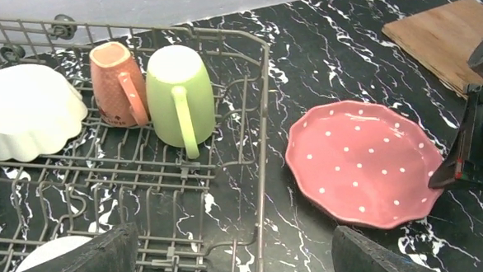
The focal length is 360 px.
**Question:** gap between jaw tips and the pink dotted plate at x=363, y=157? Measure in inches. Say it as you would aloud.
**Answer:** fourteen inches

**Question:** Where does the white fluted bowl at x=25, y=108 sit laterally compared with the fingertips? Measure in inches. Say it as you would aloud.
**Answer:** ten inches to the left

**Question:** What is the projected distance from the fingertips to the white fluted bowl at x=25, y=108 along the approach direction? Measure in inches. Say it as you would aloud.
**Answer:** ten inches

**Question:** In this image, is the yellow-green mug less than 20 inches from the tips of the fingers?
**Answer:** yes

